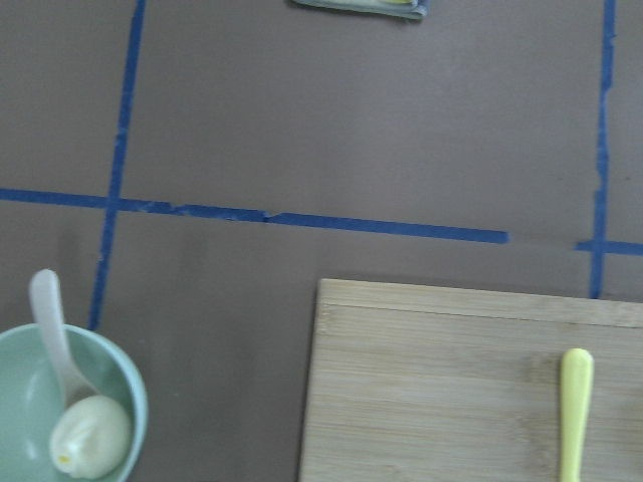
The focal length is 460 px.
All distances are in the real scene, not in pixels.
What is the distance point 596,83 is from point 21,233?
0.49 metres

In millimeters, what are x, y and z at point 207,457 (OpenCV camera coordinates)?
(-90, 171, 363)

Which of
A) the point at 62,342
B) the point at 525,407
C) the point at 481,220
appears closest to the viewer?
the point at 62,342

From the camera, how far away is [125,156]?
387 mm

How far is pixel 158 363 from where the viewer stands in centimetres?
37.1

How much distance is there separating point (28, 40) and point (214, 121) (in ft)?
0.58

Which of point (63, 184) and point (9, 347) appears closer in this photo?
point (9, 347)

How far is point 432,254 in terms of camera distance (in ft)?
1.24

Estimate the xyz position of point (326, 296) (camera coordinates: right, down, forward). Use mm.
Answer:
(3, 44, 359)

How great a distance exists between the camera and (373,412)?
1.150 feet

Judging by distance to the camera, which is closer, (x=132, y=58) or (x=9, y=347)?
(x=9, y=347)

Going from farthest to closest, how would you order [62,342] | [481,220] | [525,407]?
[481,220]
[525,407]
[62,342]

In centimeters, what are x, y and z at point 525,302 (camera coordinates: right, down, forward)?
(15.6, 4.9, 35.7)

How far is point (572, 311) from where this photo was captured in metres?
0.36

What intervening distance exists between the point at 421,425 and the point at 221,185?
0.805 ft

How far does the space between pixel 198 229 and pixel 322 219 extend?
102 mm

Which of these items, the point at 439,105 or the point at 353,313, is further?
the point at 439,105

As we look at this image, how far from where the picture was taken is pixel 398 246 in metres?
0.38

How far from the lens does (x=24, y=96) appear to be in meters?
0.39

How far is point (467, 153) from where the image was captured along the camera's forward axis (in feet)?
1.26

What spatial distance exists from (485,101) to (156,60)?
28.1 cm

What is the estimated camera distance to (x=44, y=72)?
1.296 feet

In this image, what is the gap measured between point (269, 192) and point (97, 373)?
0.19 meters
